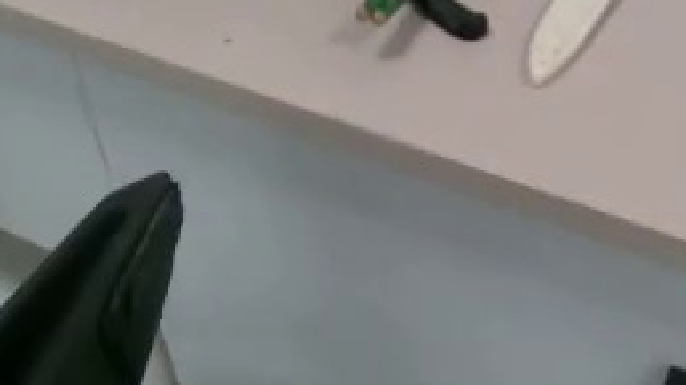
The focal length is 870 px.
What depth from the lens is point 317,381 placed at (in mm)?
588

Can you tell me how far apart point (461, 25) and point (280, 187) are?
0.413ft

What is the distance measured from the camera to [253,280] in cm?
54.2

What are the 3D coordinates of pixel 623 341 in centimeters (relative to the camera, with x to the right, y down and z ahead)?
(13.6, 7.3, 40.5)

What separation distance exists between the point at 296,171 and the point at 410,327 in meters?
0.12

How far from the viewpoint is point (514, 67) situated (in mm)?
413

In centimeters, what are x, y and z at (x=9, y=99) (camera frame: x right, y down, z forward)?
(-20.2, -5.6, 55.8)

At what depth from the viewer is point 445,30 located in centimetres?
43.7

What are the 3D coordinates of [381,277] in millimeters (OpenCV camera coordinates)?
(21, 47, 469)

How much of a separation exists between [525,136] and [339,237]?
0.431 ft

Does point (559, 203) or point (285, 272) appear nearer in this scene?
point (559, 203)

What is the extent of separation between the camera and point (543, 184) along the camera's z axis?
13.75 inches

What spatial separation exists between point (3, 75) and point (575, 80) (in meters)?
0.34

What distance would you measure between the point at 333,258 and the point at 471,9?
0.15 metres

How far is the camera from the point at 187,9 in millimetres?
458

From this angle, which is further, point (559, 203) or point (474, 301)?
point (474, 301)

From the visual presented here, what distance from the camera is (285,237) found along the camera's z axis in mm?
490

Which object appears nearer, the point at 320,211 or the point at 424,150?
the point at 424,150

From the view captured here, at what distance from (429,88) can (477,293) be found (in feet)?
0.36

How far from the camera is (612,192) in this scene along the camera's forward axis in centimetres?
34.5

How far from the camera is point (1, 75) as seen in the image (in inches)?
21.45
